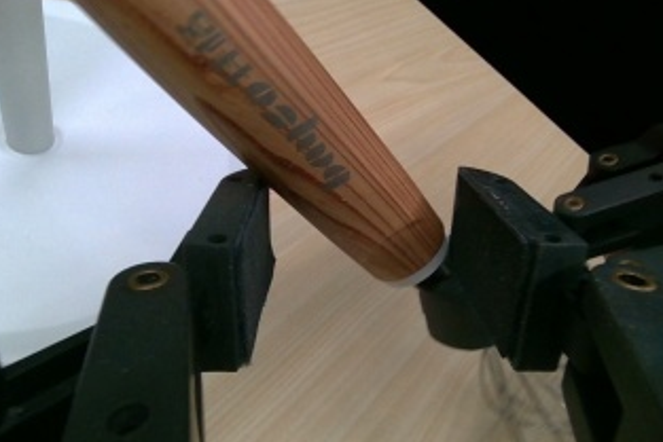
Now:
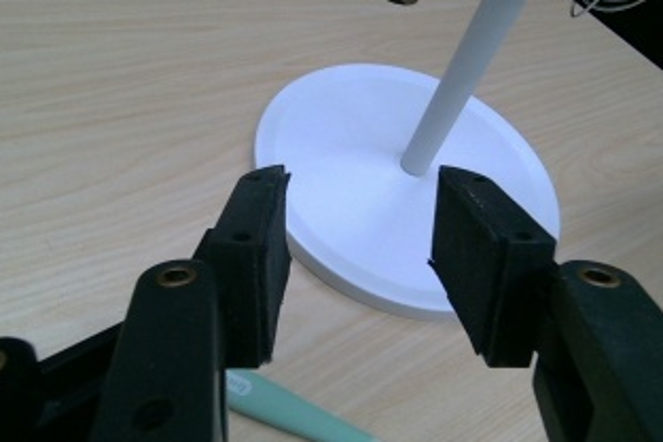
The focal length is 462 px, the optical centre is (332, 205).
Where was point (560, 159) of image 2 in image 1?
hidden
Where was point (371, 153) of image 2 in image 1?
out of view
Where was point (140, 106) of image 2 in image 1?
out of view
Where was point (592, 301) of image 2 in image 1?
on the gripper
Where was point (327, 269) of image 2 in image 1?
out of view
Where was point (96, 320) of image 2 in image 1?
out of view
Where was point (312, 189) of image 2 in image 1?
out of view
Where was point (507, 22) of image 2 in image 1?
out of view
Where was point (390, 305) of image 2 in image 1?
out of view
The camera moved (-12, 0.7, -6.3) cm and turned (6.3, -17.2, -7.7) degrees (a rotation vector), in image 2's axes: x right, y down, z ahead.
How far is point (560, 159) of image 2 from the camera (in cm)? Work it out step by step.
Same point in image 1: hidden, so can't triangulate
Estimated depth ≈ 36.5 cm
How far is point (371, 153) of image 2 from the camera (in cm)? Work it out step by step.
Same point in image 1: out of view, so can't triangulate
Estimated depth ≈ 30.5 cm
